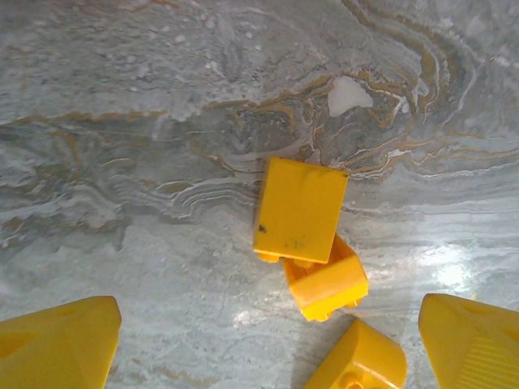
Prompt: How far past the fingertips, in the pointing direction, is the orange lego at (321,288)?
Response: approx. 3.4 cm

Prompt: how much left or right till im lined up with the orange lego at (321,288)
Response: 2.2 cm to the right

